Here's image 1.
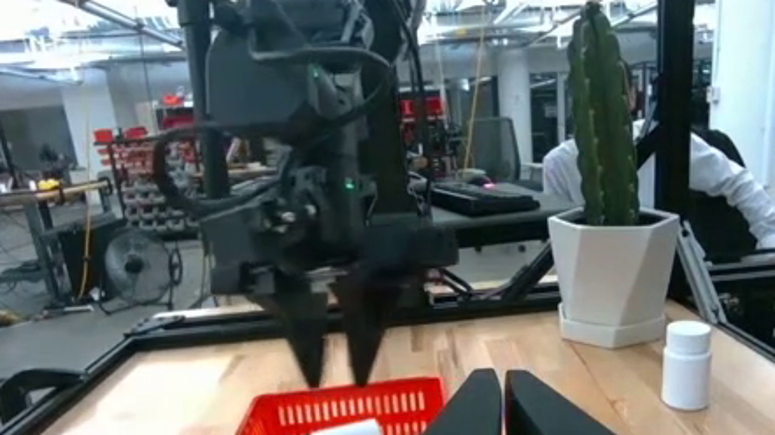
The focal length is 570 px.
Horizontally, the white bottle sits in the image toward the right.
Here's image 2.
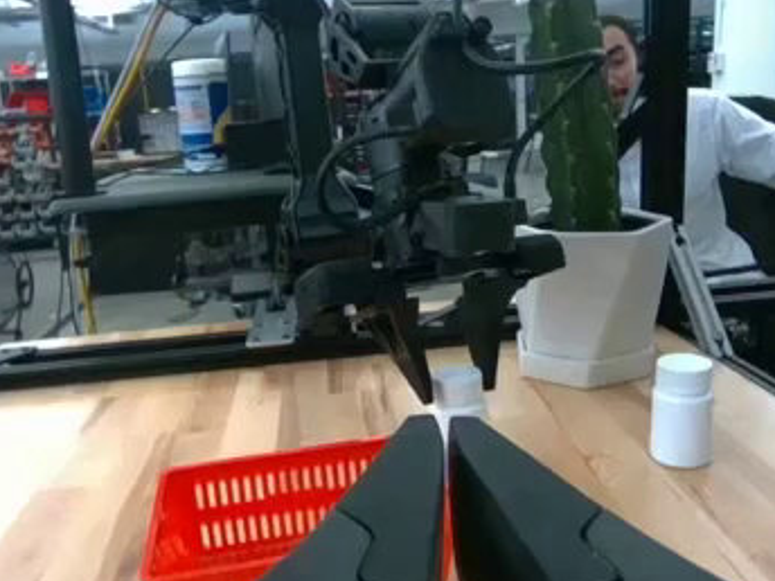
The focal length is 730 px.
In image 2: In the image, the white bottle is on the right.
